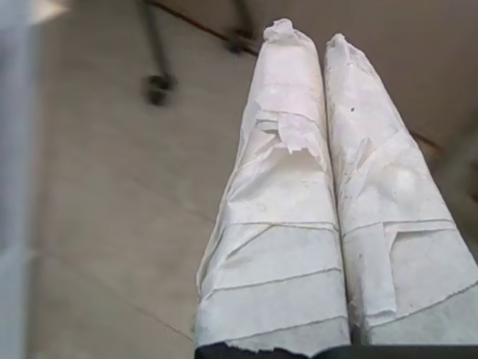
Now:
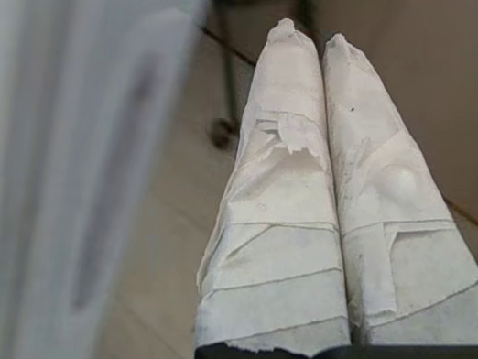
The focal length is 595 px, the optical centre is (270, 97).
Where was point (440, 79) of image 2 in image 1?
[361, 3]
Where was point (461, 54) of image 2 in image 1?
out of view
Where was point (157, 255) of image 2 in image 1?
[108, 219]
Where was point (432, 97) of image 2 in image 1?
[356, 22]
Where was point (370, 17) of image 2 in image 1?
out of view
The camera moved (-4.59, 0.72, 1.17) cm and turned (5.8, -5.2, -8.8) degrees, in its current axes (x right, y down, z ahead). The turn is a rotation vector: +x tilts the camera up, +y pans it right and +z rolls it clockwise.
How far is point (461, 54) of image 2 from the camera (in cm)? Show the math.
In image 1: out of view, so can't triangulate
Depth ≈ 180.9 cm
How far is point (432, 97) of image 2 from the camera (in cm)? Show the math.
In image 1: (356, 22)
Lens distortion: small
Corrected for the turn = (356, 22) rotated by (-5.8, 5.2, 8.8) degrees = (417, 100)
Parallax in x = 417 - 432 = -15 px
Pixels from centre = 417 - 270 = 147 px
Depth = (focal length · move right - pixels from centre · move ahead) / parallax = (595 · (-4.59) - 147 · 1.17) / (-15) = (-2731.05 - 171.99) / (-15) = -2903.04 / (-15) = 193.5 cm
